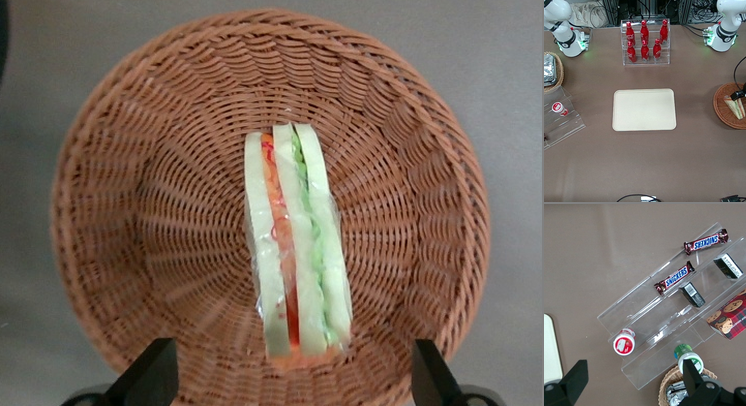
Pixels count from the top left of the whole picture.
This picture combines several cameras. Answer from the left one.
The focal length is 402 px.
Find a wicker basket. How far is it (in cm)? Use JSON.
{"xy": [128, 201], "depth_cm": 30.7}
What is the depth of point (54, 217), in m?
0.270
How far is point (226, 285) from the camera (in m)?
0.316
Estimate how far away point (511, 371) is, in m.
0.328
